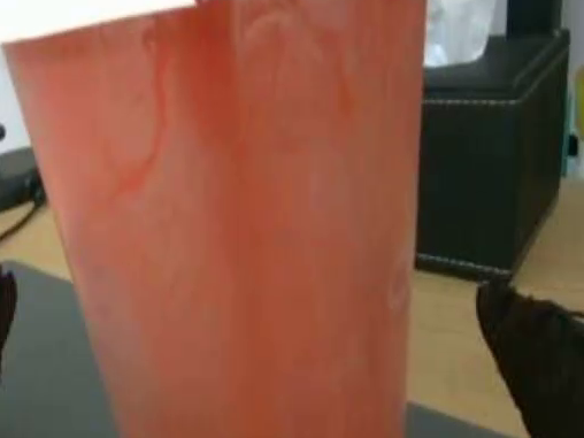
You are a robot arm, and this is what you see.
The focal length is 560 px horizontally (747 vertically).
Estimate the camera's range to the point at (204, 270). Give it in millimeters. Answer: 83mm
Which is nearer to us in this shot, the point at (390, 273) or the point at (7, 185)? Answer: The point at (390, 273)
In this picture, how far from the camera is the point at (197, 354), in millimeters? Answer: 89mm
Who is nearer to the camera, the point at (354, 417) or the point at (158, 27)? Answer: The point at (158, 27)
Next, the distance between the point at (354, 417) and the point at (204, 270). Give it in millimeters. Answer: 38mm
What's the z-distance of the point at (228, 158) from the camera, in millimeters? Answer: 78mm
